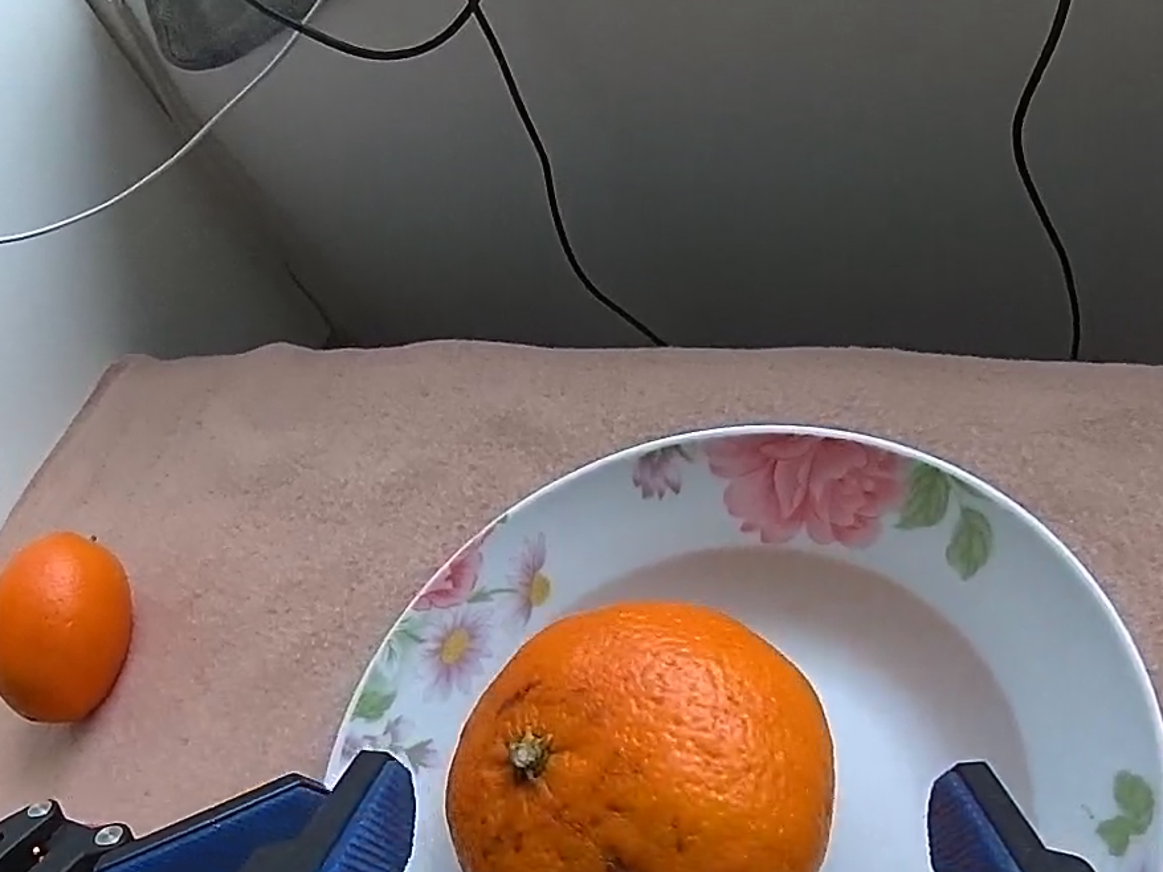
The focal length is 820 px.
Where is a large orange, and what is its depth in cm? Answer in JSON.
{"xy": [640, 787], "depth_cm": 12.3}
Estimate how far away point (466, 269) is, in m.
0.459
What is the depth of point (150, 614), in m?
0.282
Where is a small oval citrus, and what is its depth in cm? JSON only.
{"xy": [58, 626], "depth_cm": 24.1}
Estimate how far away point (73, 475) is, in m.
0.365
